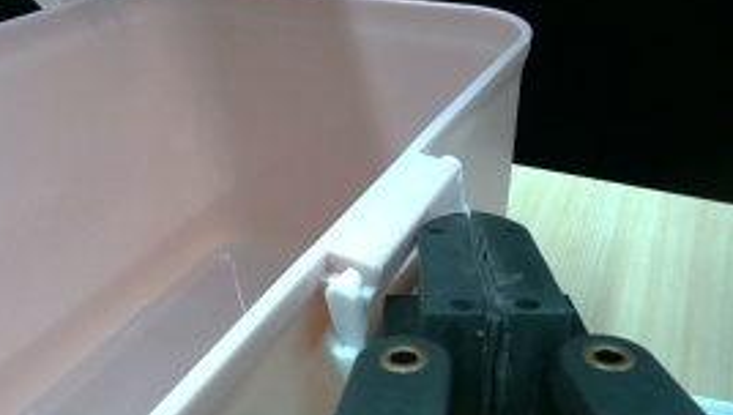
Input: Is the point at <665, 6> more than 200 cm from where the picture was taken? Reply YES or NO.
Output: NO
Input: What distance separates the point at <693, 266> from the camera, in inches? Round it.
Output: 10
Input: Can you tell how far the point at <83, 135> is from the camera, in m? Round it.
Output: 0.22
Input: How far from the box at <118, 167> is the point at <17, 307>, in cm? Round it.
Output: 6
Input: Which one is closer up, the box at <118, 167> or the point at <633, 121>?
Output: box at <118, 167>
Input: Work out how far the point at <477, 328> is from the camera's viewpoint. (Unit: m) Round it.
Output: 0.07
